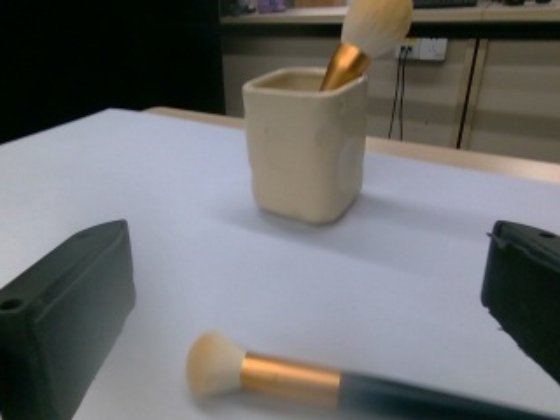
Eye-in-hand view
The loose brush at (x=287, y=378) appears at a camera distance of 7 inches.
The camera's distance to pixel (x=69, y=135) comes out to 22 inches.
In camera coordinates, pixel (x=93, y=256) has a depth of 3 inches.
